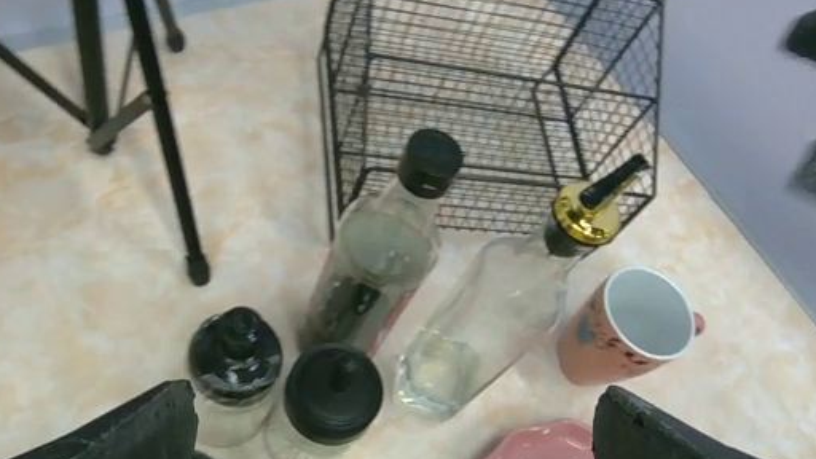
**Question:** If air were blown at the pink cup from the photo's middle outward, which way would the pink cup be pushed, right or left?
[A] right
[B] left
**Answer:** [A]

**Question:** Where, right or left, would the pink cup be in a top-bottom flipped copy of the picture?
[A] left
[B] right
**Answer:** [B]

